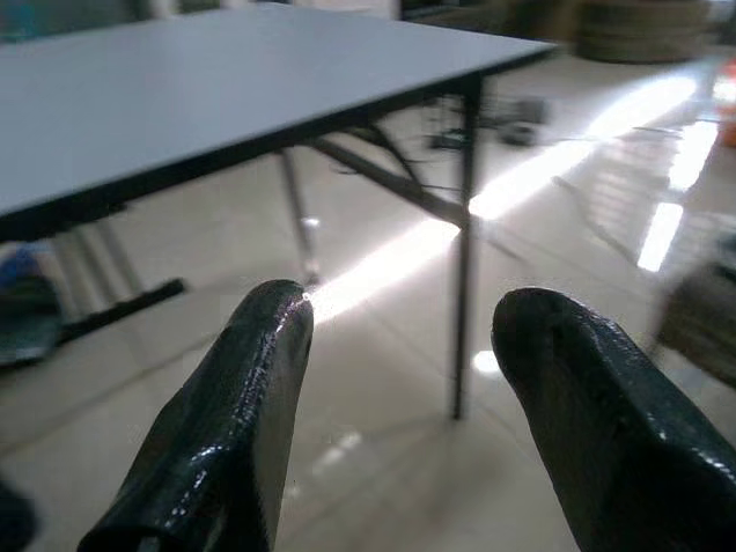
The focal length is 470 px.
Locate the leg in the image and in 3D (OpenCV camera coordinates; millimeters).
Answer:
(463, 229), at (141, -69, 695)

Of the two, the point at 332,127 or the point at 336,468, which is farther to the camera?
the point at 336,468

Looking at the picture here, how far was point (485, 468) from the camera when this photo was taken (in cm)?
85.3

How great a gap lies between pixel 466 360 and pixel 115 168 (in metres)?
0.655

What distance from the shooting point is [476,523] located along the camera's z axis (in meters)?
0.791

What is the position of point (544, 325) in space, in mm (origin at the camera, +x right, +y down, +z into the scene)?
(32, 9, 85)

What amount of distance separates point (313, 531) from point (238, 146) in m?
0.696

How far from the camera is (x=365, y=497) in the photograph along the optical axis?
83.6 cm

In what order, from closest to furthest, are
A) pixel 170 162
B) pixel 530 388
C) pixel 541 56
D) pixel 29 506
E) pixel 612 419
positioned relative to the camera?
pixel 612 419
pixel 530 388
pixel 170 162
pixel 541 56
pixel 29 506

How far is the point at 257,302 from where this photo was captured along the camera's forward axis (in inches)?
3.42

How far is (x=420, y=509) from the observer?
814 millimetres

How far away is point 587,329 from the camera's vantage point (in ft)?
0.255

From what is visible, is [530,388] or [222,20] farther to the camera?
[222,20]

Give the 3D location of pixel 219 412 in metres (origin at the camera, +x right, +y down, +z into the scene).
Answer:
(-0.019, 0.018, 0.060)

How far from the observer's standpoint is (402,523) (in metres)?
0.802

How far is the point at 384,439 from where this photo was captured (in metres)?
0.909

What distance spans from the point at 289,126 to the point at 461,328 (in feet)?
1.661
